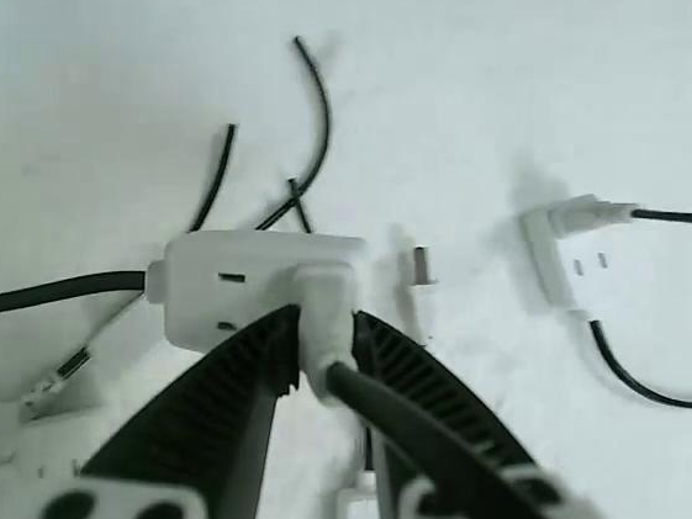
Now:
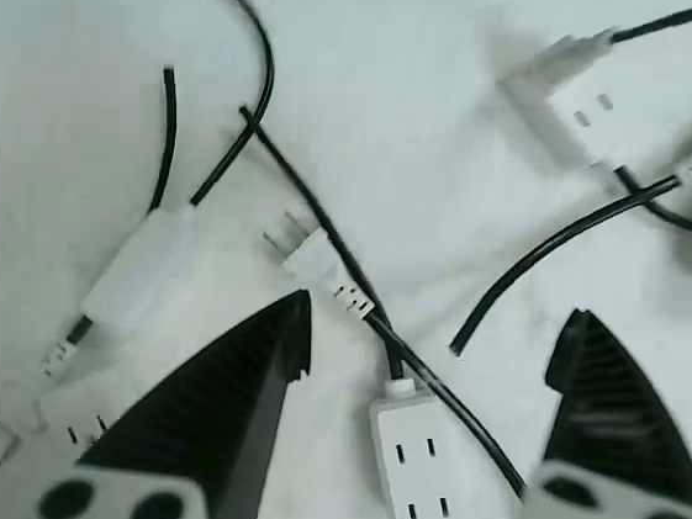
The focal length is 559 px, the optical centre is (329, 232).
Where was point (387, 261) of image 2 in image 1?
hidden
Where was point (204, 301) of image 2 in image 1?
hidden
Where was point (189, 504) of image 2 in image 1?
on the gripper
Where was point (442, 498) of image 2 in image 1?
out of view
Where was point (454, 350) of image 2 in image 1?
hidden
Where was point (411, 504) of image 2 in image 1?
out of view
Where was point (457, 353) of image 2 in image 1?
hidden
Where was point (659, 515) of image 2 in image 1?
on the gripper
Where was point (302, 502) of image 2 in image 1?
out of view
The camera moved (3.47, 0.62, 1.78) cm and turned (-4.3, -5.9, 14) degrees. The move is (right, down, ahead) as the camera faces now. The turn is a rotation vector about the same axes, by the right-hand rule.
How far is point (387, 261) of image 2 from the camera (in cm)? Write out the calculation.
Same point in image 1: hidden, so can't triangulate
Depth ≈ 23.3 cm
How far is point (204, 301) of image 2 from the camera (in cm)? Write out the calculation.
Same point in image 1: hidden, so can't triangulate
Depth ≈ 23.3 cm
